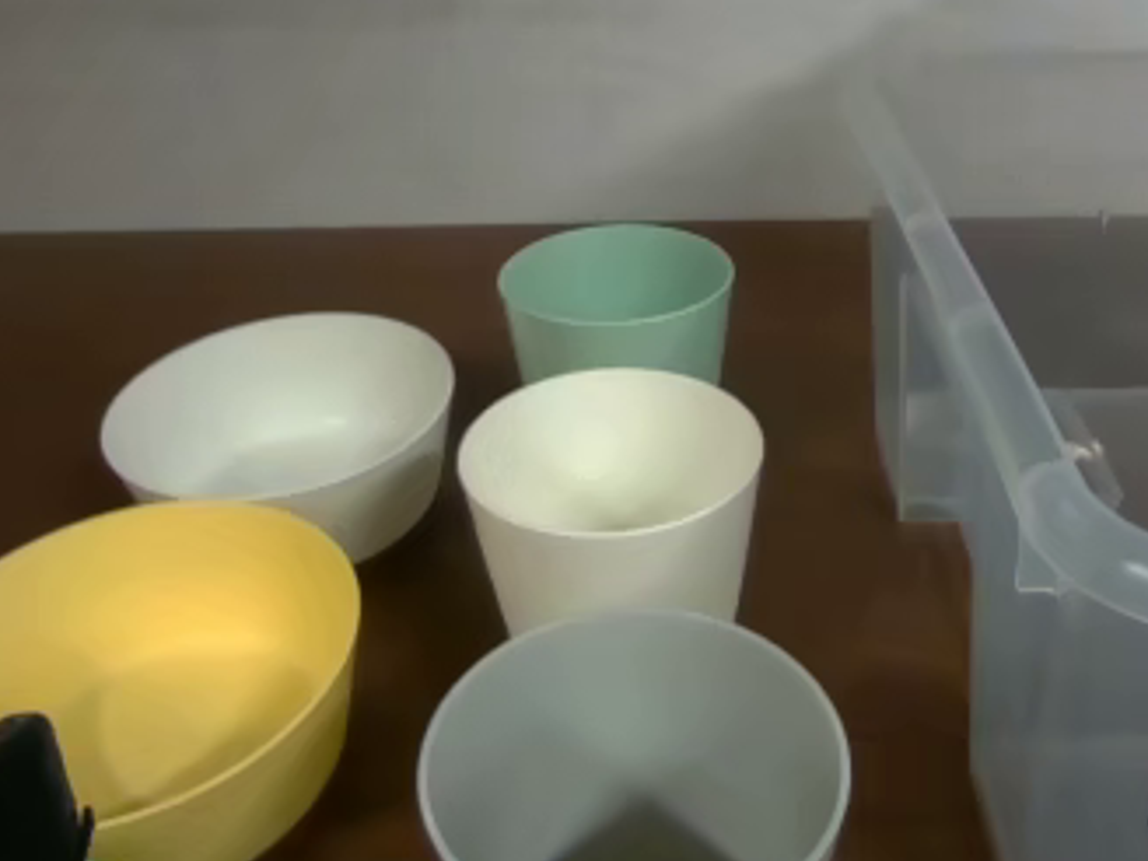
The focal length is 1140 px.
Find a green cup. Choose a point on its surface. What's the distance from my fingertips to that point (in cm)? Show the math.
Where the fingertips would meet: pixel (621, 772), depth ≈ 9.5 cm
Green cup: pixel (614, 292), depth ≈ 41.0 cm
Ahead = object depth - fingertip depth = 41.0 - 9.5 = 31.5 cm
Right of the fingertips ≈ -0.6 cm
Down from the fingertips ≈ -6.2 cm
Distance = sqrt(ahead^2 + right^2 + down^2) = sqrt(31.5^2 + (-0.6)^2 + (-6.2)^2) = 32.1 cm
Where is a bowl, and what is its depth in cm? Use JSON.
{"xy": [155, 628], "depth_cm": 34.2}
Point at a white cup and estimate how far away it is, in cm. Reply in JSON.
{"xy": [607, 460], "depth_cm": 33.1}
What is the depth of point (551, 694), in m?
0.238
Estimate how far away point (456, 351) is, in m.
0.515
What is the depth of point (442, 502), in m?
0.414
